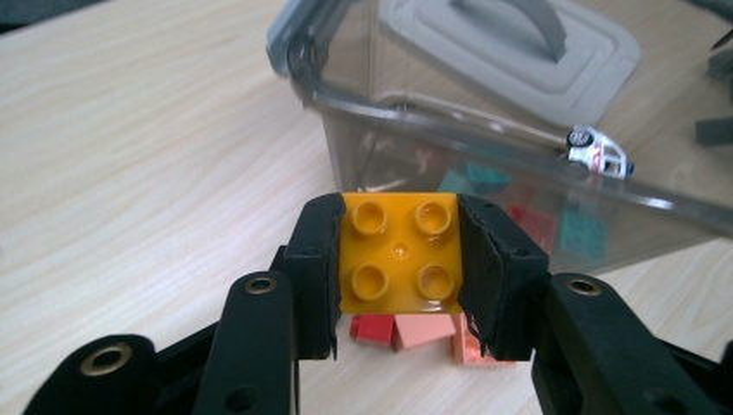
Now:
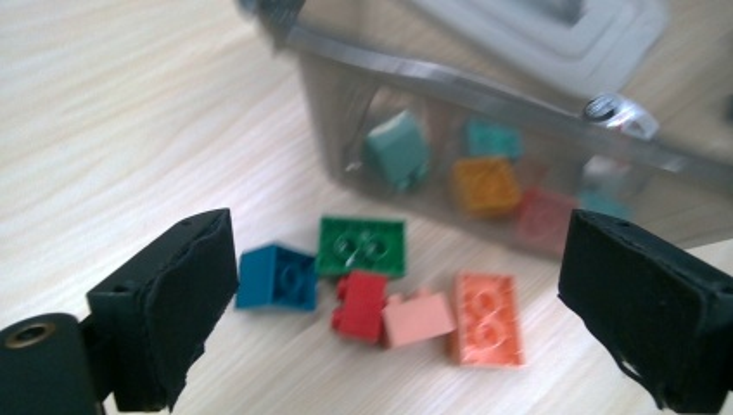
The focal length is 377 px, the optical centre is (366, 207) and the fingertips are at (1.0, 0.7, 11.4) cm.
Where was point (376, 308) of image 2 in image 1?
[388, 315]
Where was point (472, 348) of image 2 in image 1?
[473, 349]
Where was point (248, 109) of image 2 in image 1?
[271, 144]
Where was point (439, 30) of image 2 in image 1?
[437, 69]
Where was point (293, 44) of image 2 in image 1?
[317, 101]
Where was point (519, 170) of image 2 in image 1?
[509, 192]
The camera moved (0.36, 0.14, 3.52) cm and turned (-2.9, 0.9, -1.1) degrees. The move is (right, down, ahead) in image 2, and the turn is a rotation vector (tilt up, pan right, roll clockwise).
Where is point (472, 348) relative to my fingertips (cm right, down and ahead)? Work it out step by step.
Same point in image 1: (473, 349)
Lens distortion: small
With the camera's turn undone = (473, 349) rotated by (2.9, -0.9, 1.1) degrees = (462, 329)
Disparity in y = 329 - 348 = -19 px
Pixels from centre = 329 - 207 = 122 px
Depth = (focal length · move down - pixels from centre · move ahead) / disparity = (377 · 0.14 - 122 · 3.52) / (-19) = (52.78 - 429.44) / (-19) = -376.66 / (-19) = 19.8 cm
Right of the camera = (x - centre x) · depth / focal length = (472 - 366) · 19.8 / 377 = 5.6 cm
Down from the camera = (y - centre y) · depth / focal length = (348 - 207) · 19.8 / 377 = 7.4 cm
Offset = (right, down, depth) - fingertips = (5.6, 7.4, 19.8) - (1.0, 0.7, 11.4) = (4.6, 6.7, 8.4) cm
Would closing now pinch that exact spot? no
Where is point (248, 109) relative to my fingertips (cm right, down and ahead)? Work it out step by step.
Same point in image 1: (271, 144)
Lens distortion: small, but the shift is too small to rely on once the turn is undone
Estimated depth ≈ 26.4 cm
Right of the camera = (x - centre x) · depth / focal length = (248 - 366) · 26.4 / 377 = -8.3 cm
Down from the camera = (y - centre y) · depth / focal length = (109 - 207) · 26.4 / 377 = -6.9 cm
Offset = (right, down, depth) - fingertips = (-8.3, -6.9, 26.4) - (1.0, 0.7, 11.4) = (-9.3, -7.6, 15.0) cm
Would closing now pinch that exact spot? no
